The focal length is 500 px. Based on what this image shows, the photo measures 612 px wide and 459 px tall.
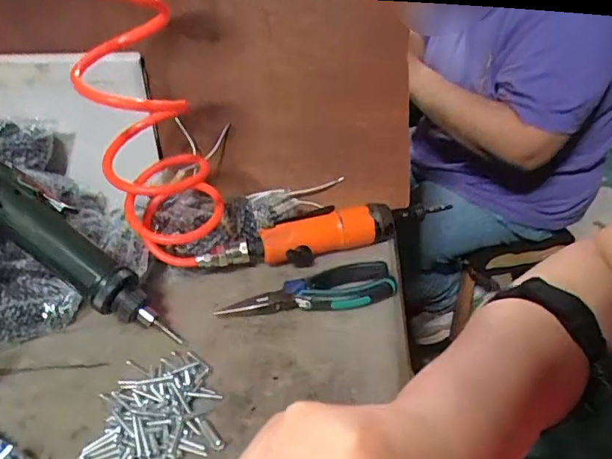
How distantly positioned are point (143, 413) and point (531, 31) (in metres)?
0.79

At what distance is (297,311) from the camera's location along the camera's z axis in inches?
17.22

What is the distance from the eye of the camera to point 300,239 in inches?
19.39

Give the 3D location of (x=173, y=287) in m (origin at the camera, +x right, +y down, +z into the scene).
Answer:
(-0.129, 0.056, 0.491)

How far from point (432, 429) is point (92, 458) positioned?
0.25 m

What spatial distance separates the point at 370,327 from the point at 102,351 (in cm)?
22.5

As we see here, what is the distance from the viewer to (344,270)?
46.2cm

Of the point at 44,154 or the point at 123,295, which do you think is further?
the point at 44,154

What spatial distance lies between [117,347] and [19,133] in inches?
10.16

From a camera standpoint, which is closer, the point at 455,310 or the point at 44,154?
the point at 44,154

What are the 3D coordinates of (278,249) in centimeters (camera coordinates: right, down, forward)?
(-2.6, 2.0, 48.9)

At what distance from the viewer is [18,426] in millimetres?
364

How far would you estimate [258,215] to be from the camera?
0.53 meters

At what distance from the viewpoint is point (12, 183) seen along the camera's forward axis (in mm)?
438

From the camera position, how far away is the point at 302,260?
49.4cm

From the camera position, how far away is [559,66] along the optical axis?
2.362 feet

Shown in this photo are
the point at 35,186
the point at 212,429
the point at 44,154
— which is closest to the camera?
the point at 212,429

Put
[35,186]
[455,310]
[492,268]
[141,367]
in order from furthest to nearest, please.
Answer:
1. [455,310]
2. [492,268]
3. [35,186]
4. [141,367]

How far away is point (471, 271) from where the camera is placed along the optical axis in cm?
107.2

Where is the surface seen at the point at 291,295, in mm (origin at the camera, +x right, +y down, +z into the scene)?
(-13, 58, 443)

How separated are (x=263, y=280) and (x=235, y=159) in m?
0.17

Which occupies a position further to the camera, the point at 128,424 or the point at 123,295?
the point at 123,295

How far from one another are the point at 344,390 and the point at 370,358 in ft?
0.13
